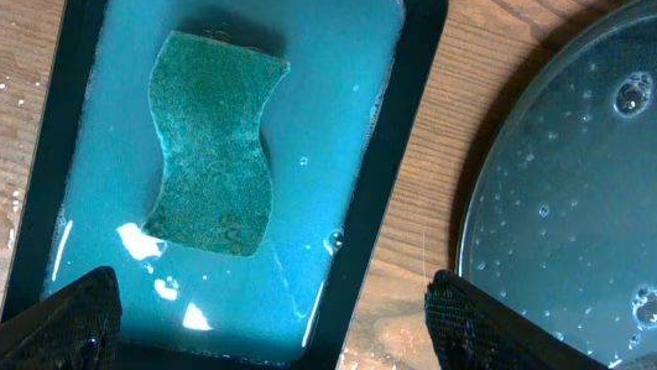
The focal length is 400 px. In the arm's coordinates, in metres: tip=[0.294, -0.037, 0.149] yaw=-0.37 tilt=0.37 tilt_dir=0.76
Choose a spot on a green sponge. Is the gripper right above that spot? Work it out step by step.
Green sponge: pixel (214, 78)
Going straight down, the gripper lands at: (232, 179)
Error right in the picture ~ -0.010 m
Error up in the picture ~ 0.055 m
Picture right, in the arm's axes = (cos(yaw), sin(yaw)) = (cos(-0.37), sin(-0.37)) = (0.932, -0.362)
Picture up, in the arm's axes = (-sin(yaw), cos(yaw)) = (0.362, 0.932)
Move = error right * picture right + error up * picture up = -0.010 * (0.932, -0.362) + 0.055 * (0.362, 0.932) = (0.011, 0.055) m
New position = tip + move = (0.294, -0.037) + (0.011, 0.055) = (0.305, 0.018) m
Length of the move = sqrt(0.011**2 + 0.055**2) = 0.056 m
Lined up (within 0.02 m)? 0.056 >= 0.02, so no
